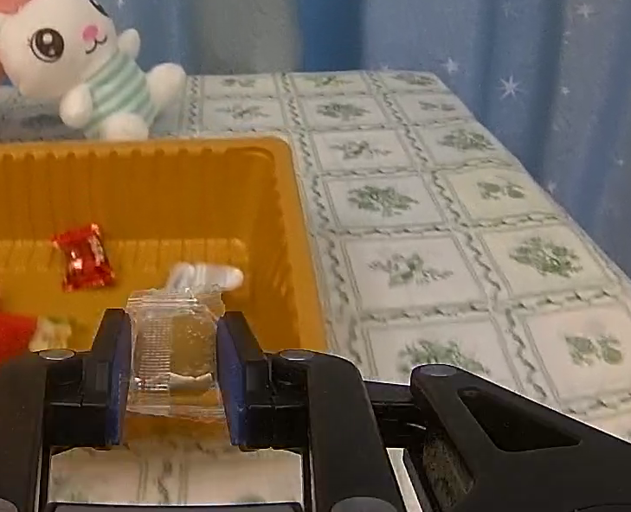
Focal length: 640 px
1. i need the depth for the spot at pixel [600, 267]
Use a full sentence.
In this image, the depth of the spot at pixel [600, 267] is roughly 43.5 cm.
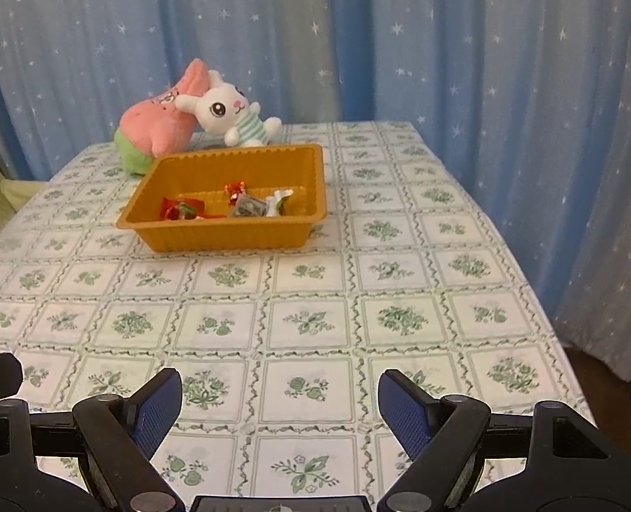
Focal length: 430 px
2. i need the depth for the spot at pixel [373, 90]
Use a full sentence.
In this image, the depth of the spot at pixel [373, 90] is roughly 100.2 cm.
